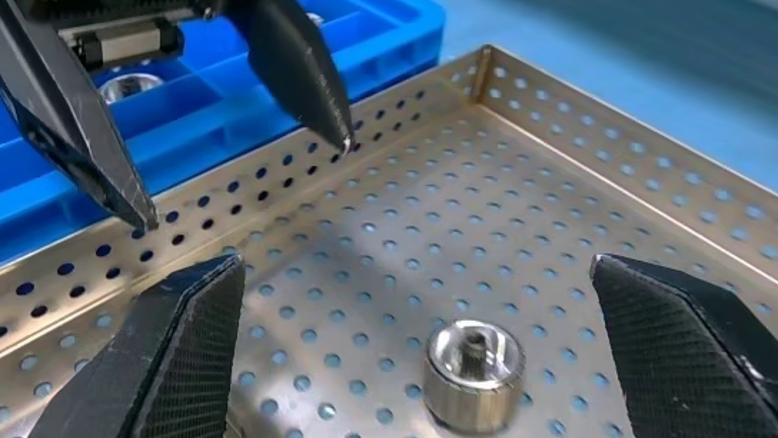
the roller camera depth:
8 inches
